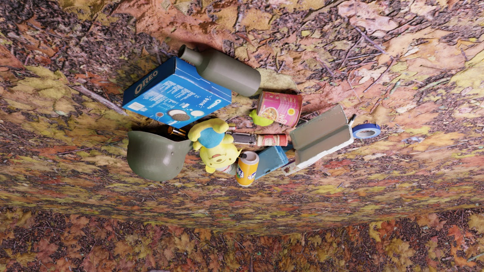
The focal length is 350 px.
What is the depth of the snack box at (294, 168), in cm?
131.7
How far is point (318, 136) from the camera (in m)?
1.032
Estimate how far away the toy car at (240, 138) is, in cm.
122.9
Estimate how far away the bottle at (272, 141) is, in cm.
123.7
